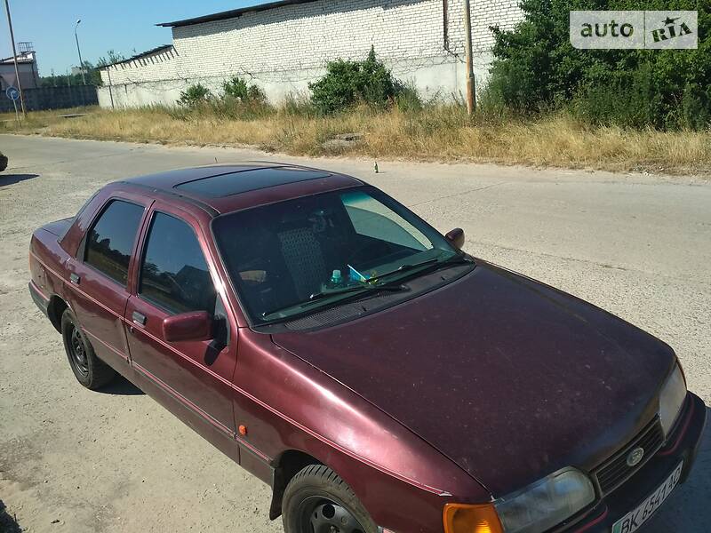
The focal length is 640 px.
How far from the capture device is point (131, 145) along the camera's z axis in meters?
23.0

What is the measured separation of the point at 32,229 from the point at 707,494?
32.6 ft

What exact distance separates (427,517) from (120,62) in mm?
40302

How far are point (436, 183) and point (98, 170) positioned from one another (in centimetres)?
1001

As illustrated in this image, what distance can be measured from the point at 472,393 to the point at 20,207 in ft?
39.3

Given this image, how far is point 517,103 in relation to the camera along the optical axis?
596 inches

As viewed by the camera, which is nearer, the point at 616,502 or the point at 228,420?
the point at 616,502

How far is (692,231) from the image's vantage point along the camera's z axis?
716cm

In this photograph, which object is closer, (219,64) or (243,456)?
(243,456)

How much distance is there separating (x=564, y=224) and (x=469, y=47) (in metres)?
8.59

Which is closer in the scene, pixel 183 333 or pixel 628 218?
pixel 183 333

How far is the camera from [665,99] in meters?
12.5

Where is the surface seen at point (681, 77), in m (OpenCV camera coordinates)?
(6.17, -3.58, 12.16)

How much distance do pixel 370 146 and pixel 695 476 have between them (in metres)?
12.8

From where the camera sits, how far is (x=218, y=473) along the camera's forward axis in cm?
358

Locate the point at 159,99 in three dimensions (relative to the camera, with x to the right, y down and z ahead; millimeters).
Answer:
(-10593, -9008, 34719)

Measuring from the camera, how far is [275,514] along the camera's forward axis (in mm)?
2779

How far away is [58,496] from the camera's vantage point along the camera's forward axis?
3.48 metres

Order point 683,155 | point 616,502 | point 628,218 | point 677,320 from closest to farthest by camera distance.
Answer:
point 616,502 < point 677,320 < point 628,218 < point 683,155

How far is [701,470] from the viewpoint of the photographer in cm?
314

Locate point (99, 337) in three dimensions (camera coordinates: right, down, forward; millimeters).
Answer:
(-1650, 456, 4148)

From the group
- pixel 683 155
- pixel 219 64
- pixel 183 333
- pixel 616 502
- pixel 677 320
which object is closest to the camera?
pixel 616 502

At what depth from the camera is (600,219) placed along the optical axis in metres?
7.98
